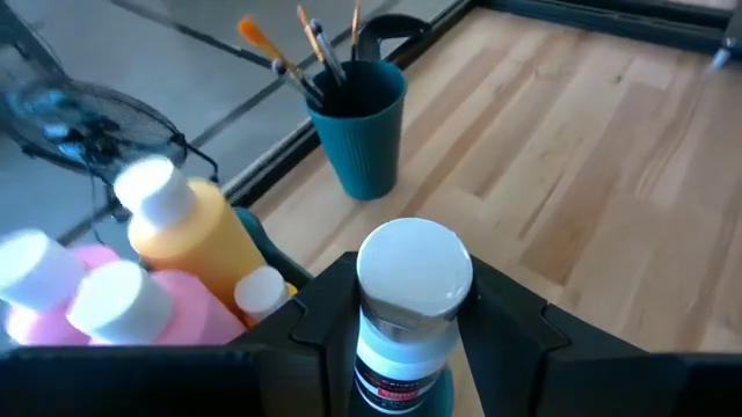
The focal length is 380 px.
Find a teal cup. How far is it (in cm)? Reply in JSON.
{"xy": [356, 119], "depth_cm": 26.8}
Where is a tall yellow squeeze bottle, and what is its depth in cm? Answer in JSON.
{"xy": [189, 236], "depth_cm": 17.8}
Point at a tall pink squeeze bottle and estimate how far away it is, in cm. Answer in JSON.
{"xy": [135, 307], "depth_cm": 13.1}
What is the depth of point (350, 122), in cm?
26.9
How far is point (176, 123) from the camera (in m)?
1.886
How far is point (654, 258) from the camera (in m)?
0.292
